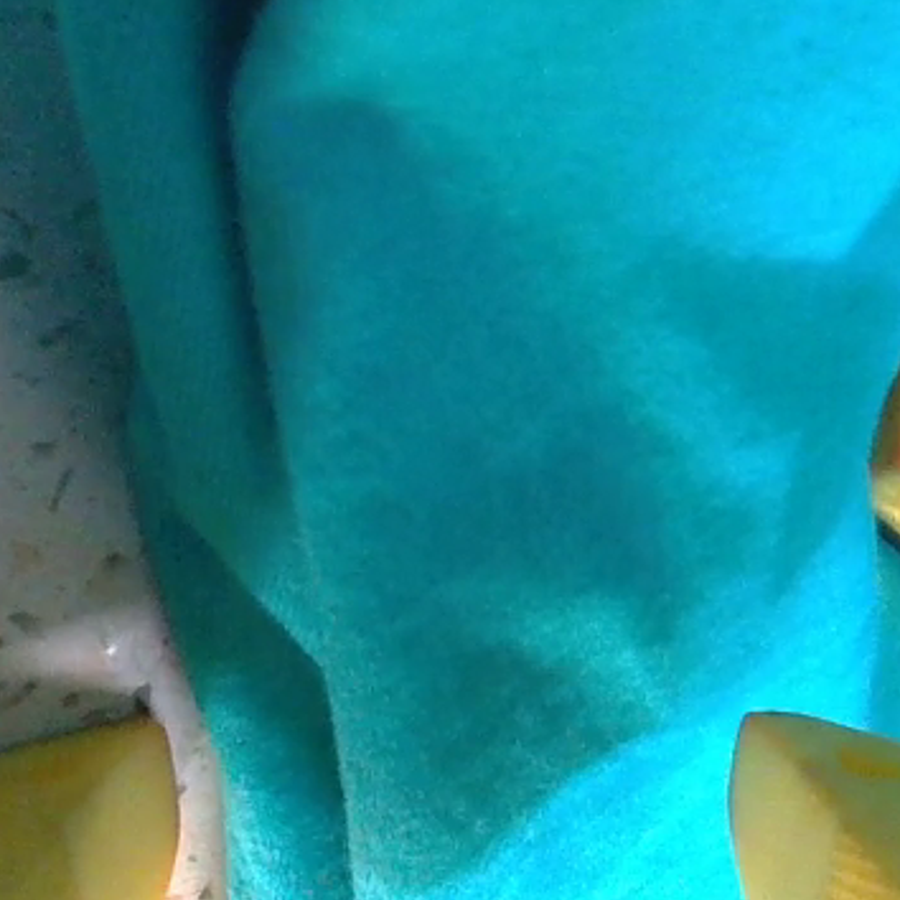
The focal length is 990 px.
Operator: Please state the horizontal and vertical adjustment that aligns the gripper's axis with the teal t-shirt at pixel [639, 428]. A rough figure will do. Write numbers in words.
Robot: Right by two centimetres, up by three centimetres.
